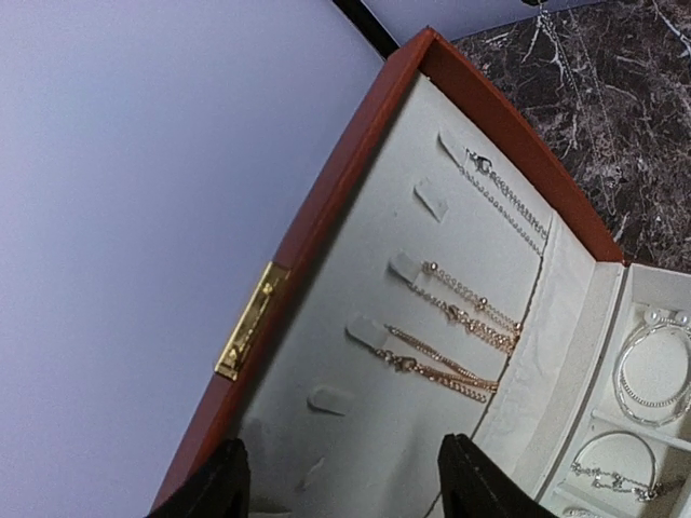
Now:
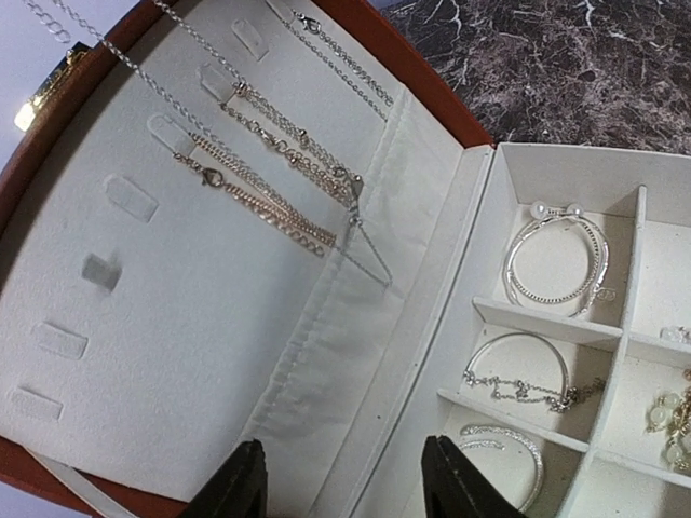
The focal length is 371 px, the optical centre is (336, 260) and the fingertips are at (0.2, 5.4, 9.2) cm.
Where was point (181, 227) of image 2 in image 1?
[375, 411]
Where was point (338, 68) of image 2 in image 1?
[505, 210]
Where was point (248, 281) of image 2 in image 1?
[427, 439]
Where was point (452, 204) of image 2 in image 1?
[585, 326]
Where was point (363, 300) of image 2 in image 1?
[510, 431]
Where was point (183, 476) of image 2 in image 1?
out of view
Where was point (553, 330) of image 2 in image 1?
[649, 433]
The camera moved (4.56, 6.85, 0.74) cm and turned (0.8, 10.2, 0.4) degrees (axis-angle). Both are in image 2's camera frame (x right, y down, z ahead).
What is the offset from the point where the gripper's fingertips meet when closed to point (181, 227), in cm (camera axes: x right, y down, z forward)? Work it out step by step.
Match in image 1: (375, 411)
Lens distortion: small
Corrected for the turn = (375, 411) rotated by (-0.8, -10.2, -0.4) degrees = (310, 417)
Shift in y = 417 - 227 = 190 px
Pixels from centre = 417 - 260 = 157 px
Depth = (focal length × move down - pixels from centre × move ahead) / shift = (371 × 6.85 - 157 × 0.74) / 190 = (2541.35 - 116.18) / 190 = 2425.17 / 190 = 12.8 cm
Right of the camera ≈ -5.6 cm
Down from the camera ≈ -1.2 cm
From the fingertips = (right, down, depth) - fingertips = (-5.6, -1.2, 12.8) - (0.2, 5.4, 9.2) = (-5.8, -6.6, 3.6) cm
Is that point where the fingertips would close? no
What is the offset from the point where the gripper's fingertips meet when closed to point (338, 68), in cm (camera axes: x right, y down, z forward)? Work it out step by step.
Match in image 1: (505, 210)
Lens distortion: too large to triangulate
Estimated depth ≈ 15.5 cm
Right of the camera ≈ 0.1 cm
Down from the camera ≈ -8.8 cm
From the fingertips = (right, down, depth) - fingertips = (0.1, -8.8, 15.5) - (0.2, 5.4, 9.2) = (-0.1, -14.2, 6.3) cm
Is that point where the fingertips would close? no
